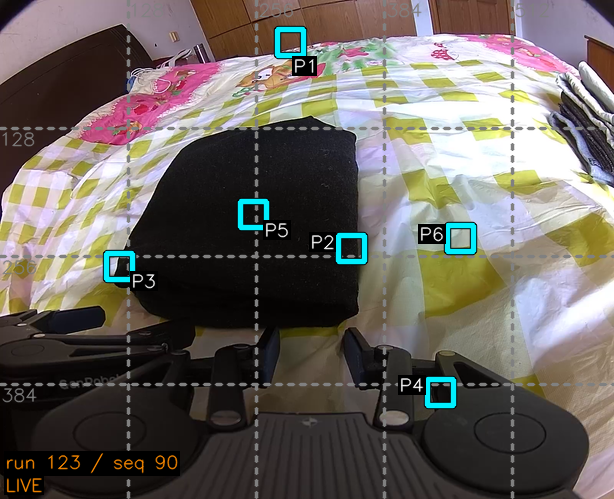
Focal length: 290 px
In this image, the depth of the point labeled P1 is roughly 175.8 cm.
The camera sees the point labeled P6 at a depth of 19.1 cm.
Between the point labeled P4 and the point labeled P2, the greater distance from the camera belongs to the point labeled P2.
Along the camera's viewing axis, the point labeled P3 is 19.5 cm out.
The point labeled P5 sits 20.4 cm from the camera.
